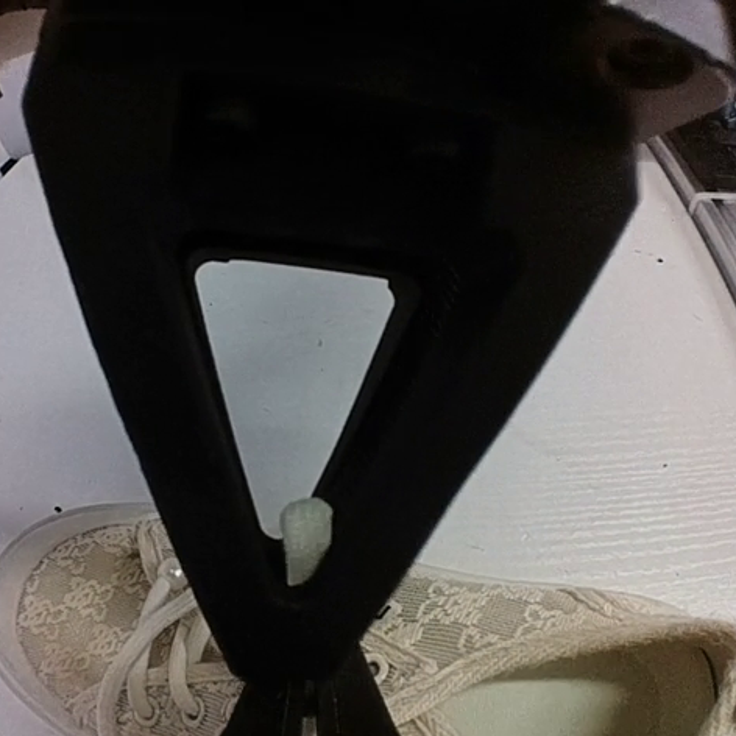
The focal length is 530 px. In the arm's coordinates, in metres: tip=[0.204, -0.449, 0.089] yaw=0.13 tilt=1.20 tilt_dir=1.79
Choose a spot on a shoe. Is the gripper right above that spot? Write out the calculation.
Shoe: pixel (95, 630)
Going straight down, the gripper lands at: (317, 633)
Error right in the image ≈ -0.087 m
Error up in the image ≈ 0.012 m
Image right, in the arm's axes = (cos(yaw), sin(yaw)) = (cos(0.13), sin(0.13)) = (0.992, 0.130)
Image up, in the arm's axes = (-sin(yaw), cos(yaw)) = (-0.130, 0.992)
Move = error right × image right + error up × image up = -0.087 × (0.992, 0.130) + 0.012 × (-0.130, 0.992) = (-0.088, 0.001) m
Target = tip + move = (0.204, -0.449) + (-0.088, 0.001) = (0.116, -0.448) m
Length of the move = √((-0.088)² + 0.001²) = 0.088 m
Lined up (within 0.02 m)? 0.088 ≥ 0.02, so no
